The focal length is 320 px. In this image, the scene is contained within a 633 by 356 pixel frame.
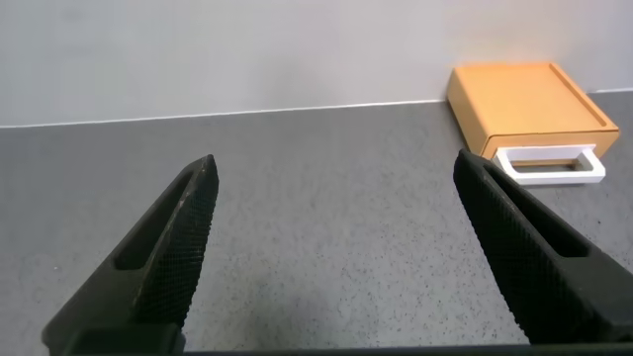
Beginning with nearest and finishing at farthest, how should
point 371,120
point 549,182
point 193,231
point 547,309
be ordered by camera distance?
point 547,309, point 193,231, point 549,182, point 371,120

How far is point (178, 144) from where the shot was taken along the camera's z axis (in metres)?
0.686

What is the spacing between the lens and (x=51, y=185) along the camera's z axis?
2.085ft

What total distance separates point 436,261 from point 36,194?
74.3 centimetres

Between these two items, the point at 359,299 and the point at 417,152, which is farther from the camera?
the point at 417,152

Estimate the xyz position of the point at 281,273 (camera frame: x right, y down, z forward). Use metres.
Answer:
(-0.042, 0.140, 0.462)

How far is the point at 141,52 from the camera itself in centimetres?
65.1

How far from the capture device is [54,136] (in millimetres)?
750

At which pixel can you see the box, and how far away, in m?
[523, 104], 0.562 m

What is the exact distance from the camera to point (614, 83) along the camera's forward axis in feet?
2.211

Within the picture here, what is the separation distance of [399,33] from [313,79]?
19.3cm

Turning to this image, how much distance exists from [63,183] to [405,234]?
2.174ft

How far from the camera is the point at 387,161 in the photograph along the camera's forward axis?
596 millimetres

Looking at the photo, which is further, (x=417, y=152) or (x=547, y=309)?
(x=417, y=152)

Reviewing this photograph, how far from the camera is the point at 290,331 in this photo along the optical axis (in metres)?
0.406

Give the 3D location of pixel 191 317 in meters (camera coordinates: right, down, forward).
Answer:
(-0.161, 0.191, 0.429)

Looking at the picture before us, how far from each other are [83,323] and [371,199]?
1.641 feet

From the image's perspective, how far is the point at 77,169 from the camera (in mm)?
662
